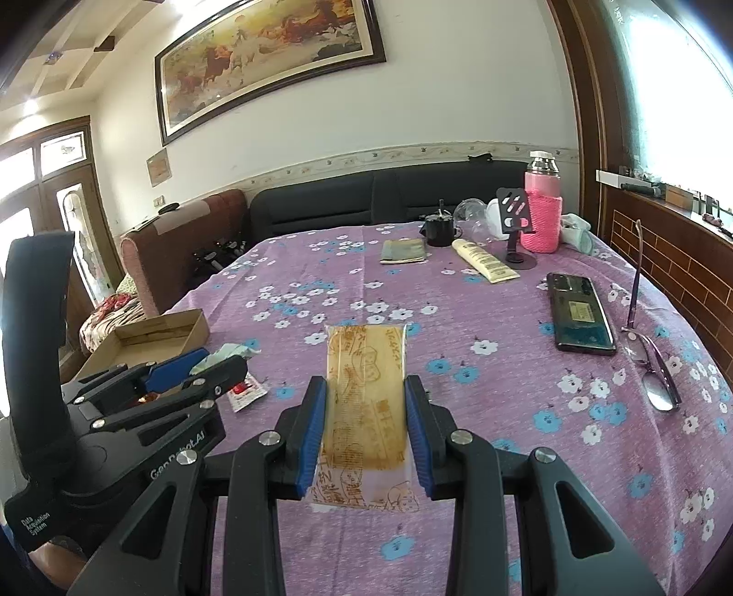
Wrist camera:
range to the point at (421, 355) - 27.4 cm.
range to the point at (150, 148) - 165.8 cm.
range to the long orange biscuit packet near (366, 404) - 11.2 cm.
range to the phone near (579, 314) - 26.2 cm.
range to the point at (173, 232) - 118.4 cm.
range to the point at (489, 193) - 130.6 cm.
